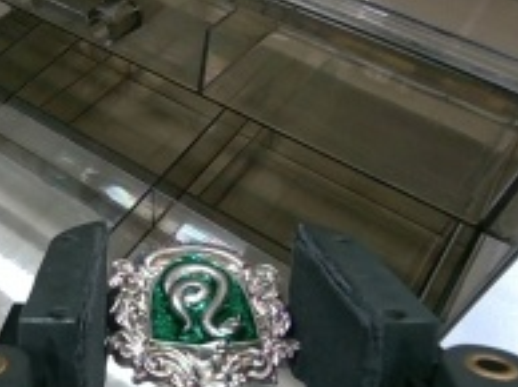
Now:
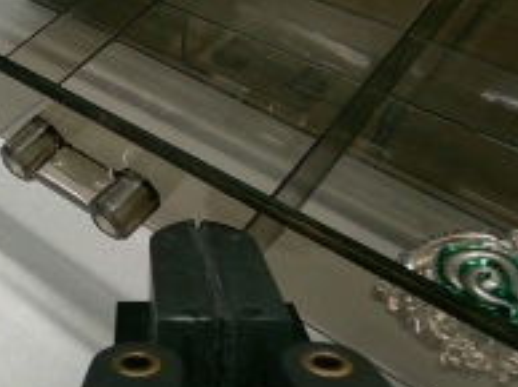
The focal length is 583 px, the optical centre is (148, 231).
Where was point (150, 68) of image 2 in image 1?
out of view
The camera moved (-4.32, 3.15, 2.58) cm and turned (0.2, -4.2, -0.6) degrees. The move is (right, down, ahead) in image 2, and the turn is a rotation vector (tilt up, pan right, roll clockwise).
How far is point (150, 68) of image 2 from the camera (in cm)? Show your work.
Same point in image 1: out of view, so can't triangulate
Depth by eye ≈ 20.7 cm
